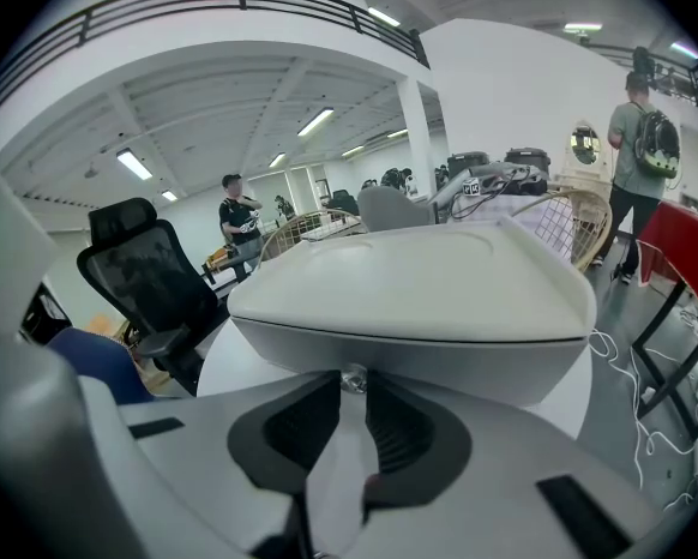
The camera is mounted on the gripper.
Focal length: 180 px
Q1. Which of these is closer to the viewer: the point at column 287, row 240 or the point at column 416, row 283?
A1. The point at column 416, row 283.

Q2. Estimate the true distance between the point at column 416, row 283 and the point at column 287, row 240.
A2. Approx. 4.22 meters.

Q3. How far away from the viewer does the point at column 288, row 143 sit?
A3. Approx. 4.07 meters.

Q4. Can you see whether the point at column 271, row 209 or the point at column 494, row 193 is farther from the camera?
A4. The point at column 271, row 209.

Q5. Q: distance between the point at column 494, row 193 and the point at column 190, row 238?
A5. Approx. 6.71 meters.

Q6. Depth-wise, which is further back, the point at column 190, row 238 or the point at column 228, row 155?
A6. The point at column 190, row 238.

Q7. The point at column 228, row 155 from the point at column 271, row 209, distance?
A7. Approx. 1.97 meters.

